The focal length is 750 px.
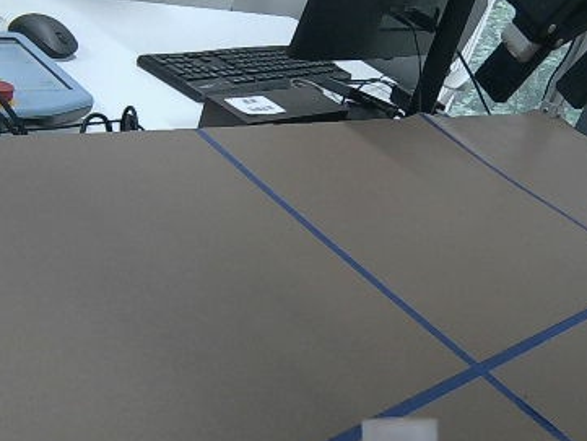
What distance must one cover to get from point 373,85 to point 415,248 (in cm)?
78.7

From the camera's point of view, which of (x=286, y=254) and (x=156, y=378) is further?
(x=286, y=254)

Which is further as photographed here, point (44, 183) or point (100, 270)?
point (44, 183)

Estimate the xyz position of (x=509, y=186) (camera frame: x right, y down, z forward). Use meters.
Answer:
(0.279, -0.044, 0.958)

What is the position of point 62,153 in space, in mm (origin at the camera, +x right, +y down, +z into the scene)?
(-202, -59, 680)

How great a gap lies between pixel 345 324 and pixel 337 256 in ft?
0.330

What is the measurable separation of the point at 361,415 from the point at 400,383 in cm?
5.5

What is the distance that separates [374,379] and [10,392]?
238 millimetres

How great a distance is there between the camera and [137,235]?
60.5 centimetres

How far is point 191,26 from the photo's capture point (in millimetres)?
1469

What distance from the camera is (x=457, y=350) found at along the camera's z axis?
60.1cm

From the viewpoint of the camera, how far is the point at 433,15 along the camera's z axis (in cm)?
123.8

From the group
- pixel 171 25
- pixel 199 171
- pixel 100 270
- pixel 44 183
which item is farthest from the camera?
pixel 171 25

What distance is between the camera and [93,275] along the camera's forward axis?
0.544 meters

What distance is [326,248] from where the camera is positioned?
0.678m

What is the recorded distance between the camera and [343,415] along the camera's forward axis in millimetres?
497

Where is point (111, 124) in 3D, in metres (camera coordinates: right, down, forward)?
(-0.202, -0.107, 0.855)

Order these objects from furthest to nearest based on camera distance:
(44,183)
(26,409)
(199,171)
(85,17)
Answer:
(85,17) → (199,171) → (44,183) → (26,409)

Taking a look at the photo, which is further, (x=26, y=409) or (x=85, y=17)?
(x=85, y=17)

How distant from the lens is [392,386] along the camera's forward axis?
21.18 inches

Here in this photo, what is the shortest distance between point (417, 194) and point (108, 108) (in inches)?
17.79

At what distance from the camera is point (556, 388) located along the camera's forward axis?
1.961 feet

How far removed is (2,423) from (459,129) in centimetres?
82.5
